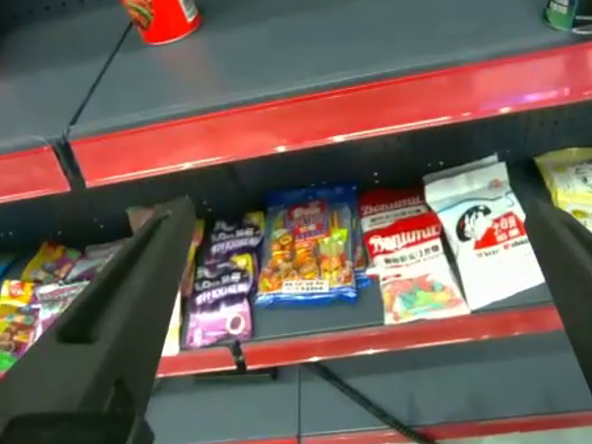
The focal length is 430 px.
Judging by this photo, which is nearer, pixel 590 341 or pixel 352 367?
pixel 590 341

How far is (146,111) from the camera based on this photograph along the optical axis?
1.208 feet

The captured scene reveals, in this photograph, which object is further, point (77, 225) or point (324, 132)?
point (77, 225)

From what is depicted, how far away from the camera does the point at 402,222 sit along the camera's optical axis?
2.261 feet

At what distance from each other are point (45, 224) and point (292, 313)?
1.882 ft

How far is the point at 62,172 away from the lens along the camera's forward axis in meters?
0.389

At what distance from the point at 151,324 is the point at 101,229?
0.900 metres

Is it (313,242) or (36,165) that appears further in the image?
(313,242)

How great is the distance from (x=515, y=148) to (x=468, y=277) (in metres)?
0.283

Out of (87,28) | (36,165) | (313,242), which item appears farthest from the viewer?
(313,242)

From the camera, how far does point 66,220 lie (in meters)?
0.903

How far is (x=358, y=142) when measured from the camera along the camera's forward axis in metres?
0.733

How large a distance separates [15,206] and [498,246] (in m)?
0.886

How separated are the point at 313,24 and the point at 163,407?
0.962m

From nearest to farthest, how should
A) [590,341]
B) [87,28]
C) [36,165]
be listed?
1. [590,341]
2. [36,165]
3. [87,28]

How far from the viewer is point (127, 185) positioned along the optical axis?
32.58 inches

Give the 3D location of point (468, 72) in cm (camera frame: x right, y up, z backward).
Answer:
(12.8, 11.1, -31.1)

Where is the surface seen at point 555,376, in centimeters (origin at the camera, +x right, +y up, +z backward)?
(56.0, -33.3, -87.0)

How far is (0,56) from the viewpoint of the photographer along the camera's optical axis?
1.799 feet

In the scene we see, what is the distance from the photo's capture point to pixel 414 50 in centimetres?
33.3

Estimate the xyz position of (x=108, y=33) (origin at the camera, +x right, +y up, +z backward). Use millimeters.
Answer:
(-214, 216, -516)

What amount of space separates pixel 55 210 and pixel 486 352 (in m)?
0.961

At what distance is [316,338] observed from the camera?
0.639m
